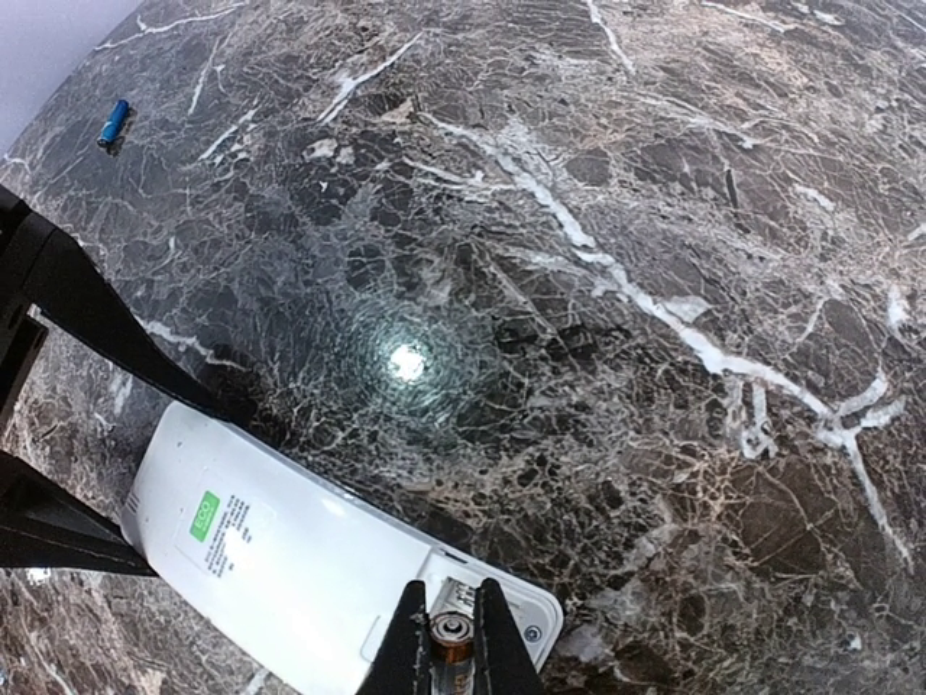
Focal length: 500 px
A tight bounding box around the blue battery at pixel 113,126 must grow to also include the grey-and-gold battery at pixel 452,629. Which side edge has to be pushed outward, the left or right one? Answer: right
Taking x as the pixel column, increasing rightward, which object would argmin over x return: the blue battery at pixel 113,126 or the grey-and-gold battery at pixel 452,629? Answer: the blue battery
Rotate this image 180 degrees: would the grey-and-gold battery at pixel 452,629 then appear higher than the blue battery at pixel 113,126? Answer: yes
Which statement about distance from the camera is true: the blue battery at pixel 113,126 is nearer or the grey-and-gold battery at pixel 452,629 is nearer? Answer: the grey-and-gold battery is nearer
